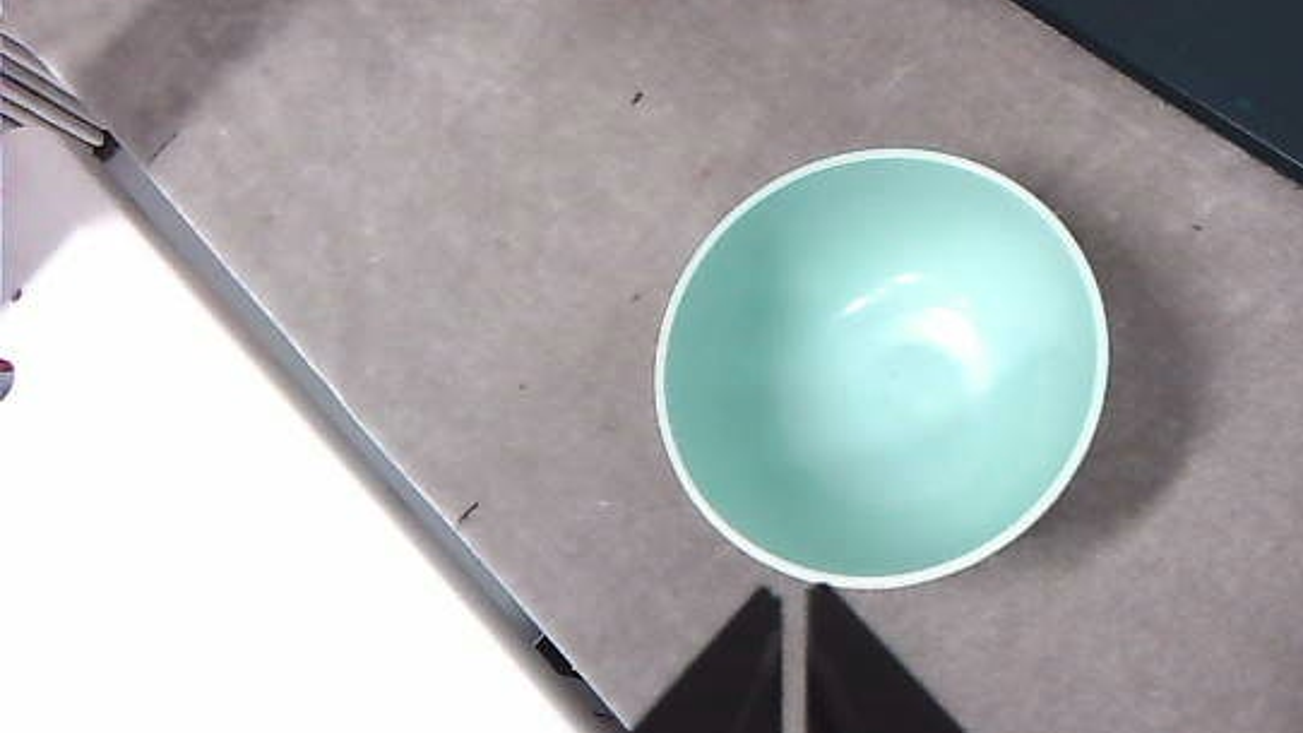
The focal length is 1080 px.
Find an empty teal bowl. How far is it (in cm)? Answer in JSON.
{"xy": [883, 368], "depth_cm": 33.6}
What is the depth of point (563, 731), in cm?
33.3
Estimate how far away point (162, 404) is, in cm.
41.1
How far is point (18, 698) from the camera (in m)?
0.390
